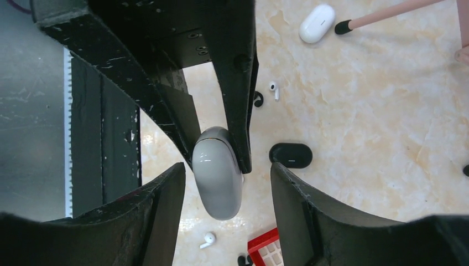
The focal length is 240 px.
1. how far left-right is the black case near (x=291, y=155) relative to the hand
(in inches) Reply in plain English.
The side-to-side move that centers the gripper on the black case near (x=291, y=155) is 3.6 in right.
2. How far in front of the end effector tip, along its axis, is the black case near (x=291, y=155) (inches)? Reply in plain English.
In the pointing direction, the distance still to close between the jaws and the black case near (x=291, y=155) is 5.2 in.
